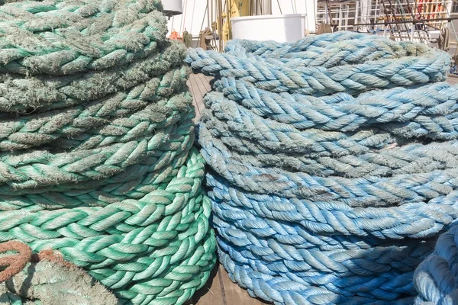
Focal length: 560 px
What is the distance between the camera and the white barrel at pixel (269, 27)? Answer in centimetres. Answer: 492.3
